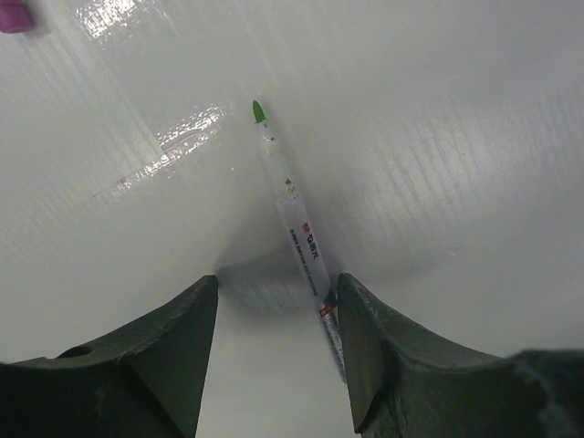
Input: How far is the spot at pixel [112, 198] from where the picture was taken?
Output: I'd say 5.4 in.
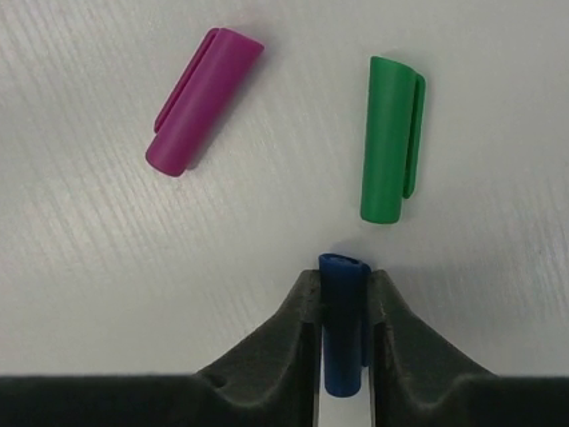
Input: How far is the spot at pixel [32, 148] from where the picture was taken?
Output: I'd say 6.1 in.
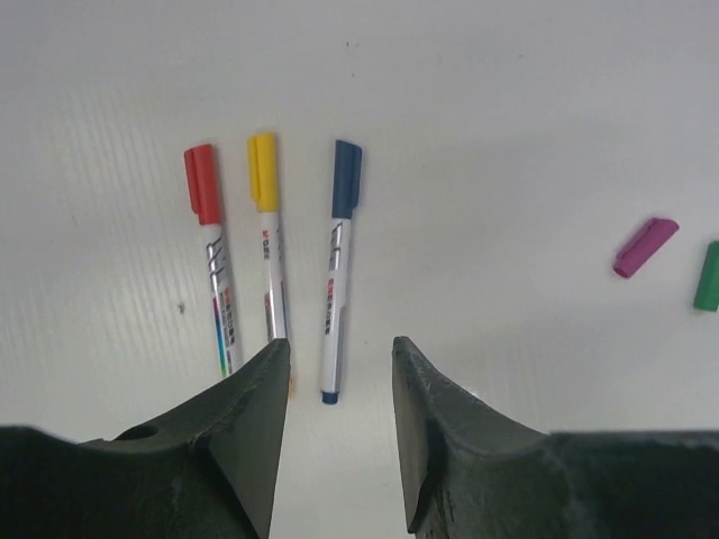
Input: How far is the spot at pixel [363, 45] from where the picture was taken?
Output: I'd say 9.1 in.
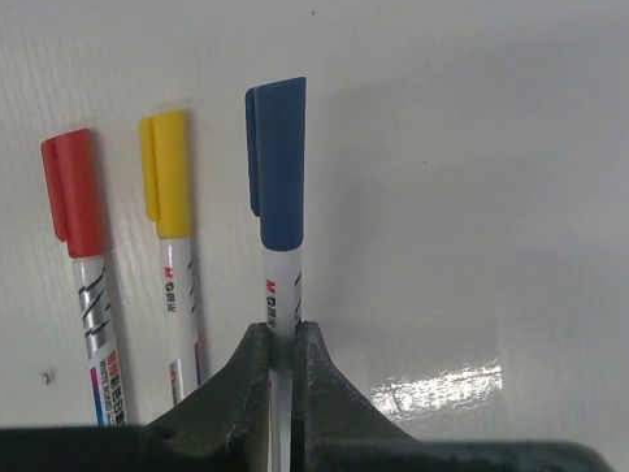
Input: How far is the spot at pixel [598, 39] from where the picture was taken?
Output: I'd say 6.7 in.
